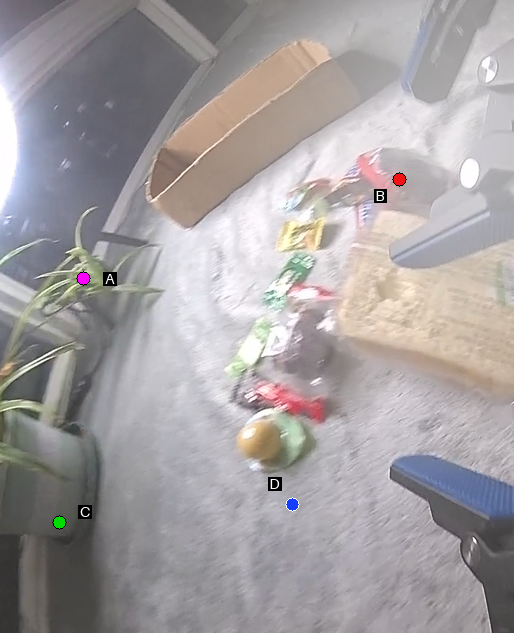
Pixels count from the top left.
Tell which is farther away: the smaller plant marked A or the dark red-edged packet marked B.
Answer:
smaller plant
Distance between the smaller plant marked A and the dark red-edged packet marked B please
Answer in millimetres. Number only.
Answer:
359
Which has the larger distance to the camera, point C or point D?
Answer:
point C
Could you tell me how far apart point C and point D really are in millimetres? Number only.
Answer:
284
